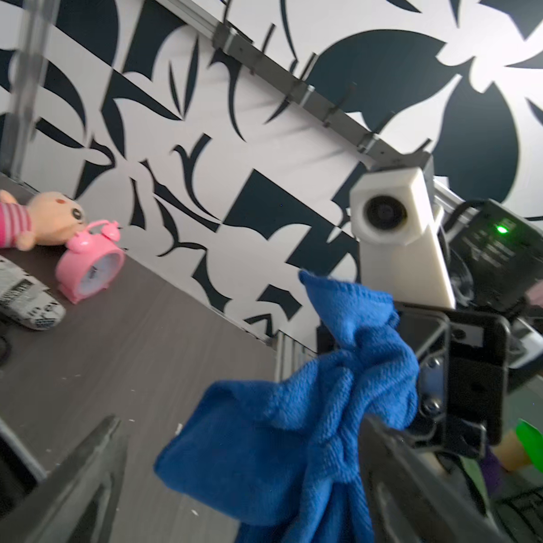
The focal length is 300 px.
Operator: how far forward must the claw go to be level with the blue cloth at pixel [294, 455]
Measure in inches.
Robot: 0.5
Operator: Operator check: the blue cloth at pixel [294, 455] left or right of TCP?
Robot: right
